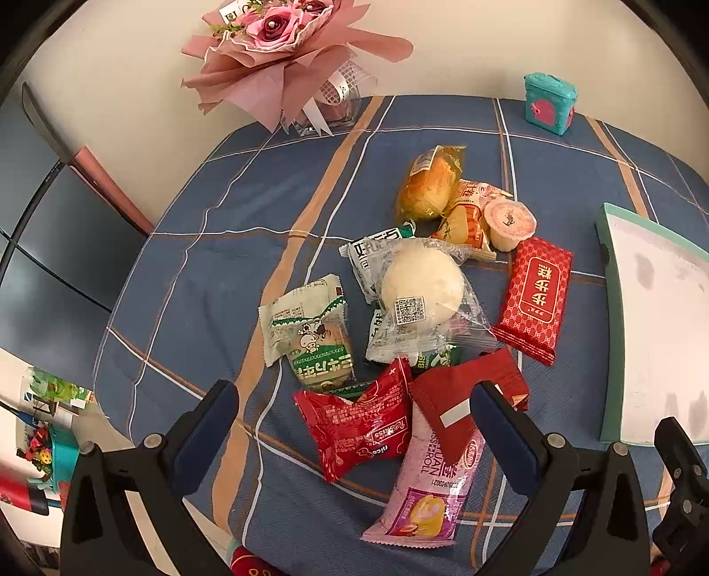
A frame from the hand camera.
Operator: Report the depth value at point column 461, row 195. I need it in metres. Tell me briefly.
Robot: Roughly 0.221 m.
Operator: what is distance of the pink roll packet at column 427, row 482 to the camera
I need it in metres. Tell me briefly.
Robot: Somewhere near 0.130 m.
Operator: What's the depth of the red crinkled packet at column 361, row 428 in this frame, in metres? Tell me briefly.
Robot: 0.157 m from the camera.
Operator: How far off is the yellow bread at column 431, row 183 from whoever took this picture, in metres? Tell me briefly.
Robot: About 0.222 m from the camera.
Operator: Along the viewing direction, how far away is the green-white biscuit pack at column 310, row 329, in metres? Answer in a sentence.
Robot: I'd estimate 0.199 m.
Operator: Depth ordering question: point column 215, row 290 in front of point column 275, row 496 relative to the camera? (yes/no)
Robot: no
Operator: What's the spatial distance between the flat red pack at column 535, row 296 and point column 215, row 290, in metres? Tell me briefly.
Robot: roughly 0.333 m
Operator: how far apart the jelly cup at column 510, row 222 and the red crinkled packet at column 361, row 428
I need it in metres. Answer in a sentence.
Robot: That's roughly 0.196 m.
